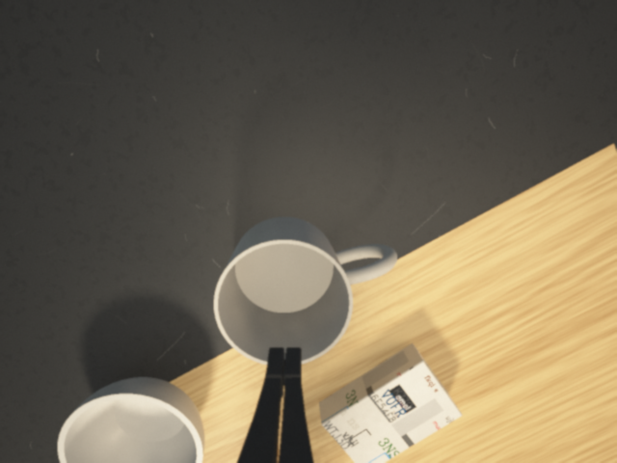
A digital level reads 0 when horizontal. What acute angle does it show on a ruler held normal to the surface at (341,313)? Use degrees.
About 1°.
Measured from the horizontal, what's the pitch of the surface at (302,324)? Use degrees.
About 88°.
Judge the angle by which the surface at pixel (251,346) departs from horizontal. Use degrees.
About 89°.
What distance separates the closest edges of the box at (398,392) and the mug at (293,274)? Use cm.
About 8.3 centimeters.
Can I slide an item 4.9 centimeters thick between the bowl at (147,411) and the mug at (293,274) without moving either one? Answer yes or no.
Yes.
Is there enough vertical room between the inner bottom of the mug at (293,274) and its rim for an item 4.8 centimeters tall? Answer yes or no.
Yes.
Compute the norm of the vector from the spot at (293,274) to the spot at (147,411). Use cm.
About 18.4 centimeters.
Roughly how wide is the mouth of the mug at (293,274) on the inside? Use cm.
About 8.4 centimeters.
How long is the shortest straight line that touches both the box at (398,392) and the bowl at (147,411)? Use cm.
About 9.7 centimeters.
